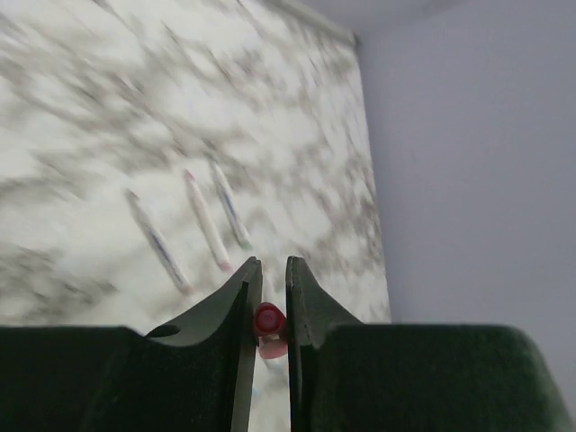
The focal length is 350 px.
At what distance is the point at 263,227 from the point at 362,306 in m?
0.304

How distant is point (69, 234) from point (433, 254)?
2.121 feet

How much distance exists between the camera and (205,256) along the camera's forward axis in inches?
14.83

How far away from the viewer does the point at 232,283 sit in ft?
0.356

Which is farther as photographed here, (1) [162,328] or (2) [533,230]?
(2) [533,230]

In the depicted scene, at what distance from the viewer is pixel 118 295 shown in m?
0.300

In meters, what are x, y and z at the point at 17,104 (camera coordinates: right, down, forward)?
(-0.197, -0.084, 0.252)

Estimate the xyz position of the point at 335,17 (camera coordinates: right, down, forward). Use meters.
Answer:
(0.081, -0.374, 0.644)

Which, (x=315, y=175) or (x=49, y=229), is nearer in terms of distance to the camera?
(x=49, y=229)

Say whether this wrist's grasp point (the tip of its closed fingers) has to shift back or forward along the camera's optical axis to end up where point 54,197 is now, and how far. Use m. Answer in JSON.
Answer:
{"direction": "forward", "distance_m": 0.117}

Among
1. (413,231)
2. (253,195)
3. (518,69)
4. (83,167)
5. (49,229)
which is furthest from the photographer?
(413,231)

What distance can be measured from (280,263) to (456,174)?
416mm

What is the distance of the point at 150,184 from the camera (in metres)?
0.331

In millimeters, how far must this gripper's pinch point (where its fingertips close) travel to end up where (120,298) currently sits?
212

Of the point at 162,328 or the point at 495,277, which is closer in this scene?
the point at 162,328

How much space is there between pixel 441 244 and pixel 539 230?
167mm

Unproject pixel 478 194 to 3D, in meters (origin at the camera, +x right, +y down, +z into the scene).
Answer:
(0.351, -0.049, 0.659)

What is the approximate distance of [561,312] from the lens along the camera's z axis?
0.607 meters

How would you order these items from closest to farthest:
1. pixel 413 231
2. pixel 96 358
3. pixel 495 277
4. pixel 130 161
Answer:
pixel 96 358 → pixel 130 161 → pixel 495 277 → pixel 413 231

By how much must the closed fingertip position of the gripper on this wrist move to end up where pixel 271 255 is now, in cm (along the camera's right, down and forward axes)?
(-1.9, 2.6, 31.3)

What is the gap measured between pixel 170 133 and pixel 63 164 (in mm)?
107

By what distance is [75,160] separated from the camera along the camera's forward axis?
0.917 ft

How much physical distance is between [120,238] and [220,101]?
197 millimetres

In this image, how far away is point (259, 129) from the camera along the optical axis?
45.9 centimetres

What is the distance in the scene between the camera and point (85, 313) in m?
0.278

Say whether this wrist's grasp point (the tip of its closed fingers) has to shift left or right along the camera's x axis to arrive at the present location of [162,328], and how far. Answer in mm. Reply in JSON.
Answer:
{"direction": "left", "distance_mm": 20}

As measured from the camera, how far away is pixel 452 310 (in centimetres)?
71.4
